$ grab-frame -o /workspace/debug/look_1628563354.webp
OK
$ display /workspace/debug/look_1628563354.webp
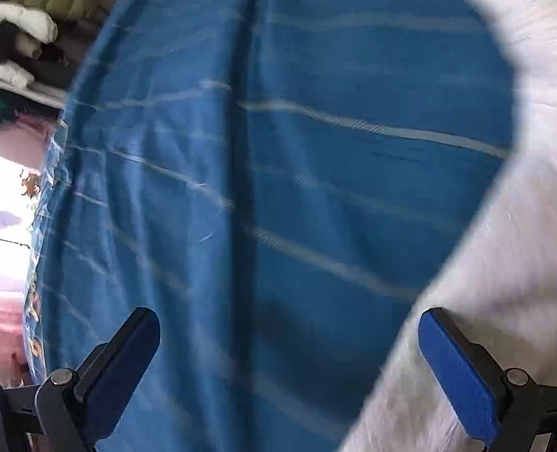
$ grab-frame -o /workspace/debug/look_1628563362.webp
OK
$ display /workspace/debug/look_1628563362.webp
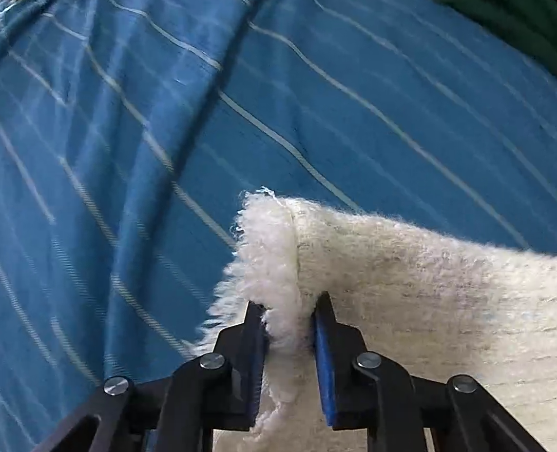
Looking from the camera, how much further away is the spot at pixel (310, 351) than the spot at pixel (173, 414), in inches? Close to 2 inches.
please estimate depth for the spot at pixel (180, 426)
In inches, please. The camera is 2 inches from the spot at pixel (180, 426).
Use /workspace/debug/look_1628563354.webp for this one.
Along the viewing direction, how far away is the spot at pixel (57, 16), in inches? 35 inches from the camera.
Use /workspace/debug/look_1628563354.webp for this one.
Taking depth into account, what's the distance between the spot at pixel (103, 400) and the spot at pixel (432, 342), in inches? My estimate is 4 inches.
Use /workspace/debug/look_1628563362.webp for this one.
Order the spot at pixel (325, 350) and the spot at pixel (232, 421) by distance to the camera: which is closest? The spot at pixel (232, 421) is closer to the camera.
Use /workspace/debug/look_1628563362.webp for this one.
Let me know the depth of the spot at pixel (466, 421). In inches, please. Roughly 2 inches.
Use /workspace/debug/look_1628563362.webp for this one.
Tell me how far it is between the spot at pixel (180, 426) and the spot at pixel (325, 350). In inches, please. Estimated: 2 inches.
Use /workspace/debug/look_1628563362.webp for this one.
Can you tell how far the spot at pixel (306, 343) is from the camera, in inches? Maybe 4 inches.
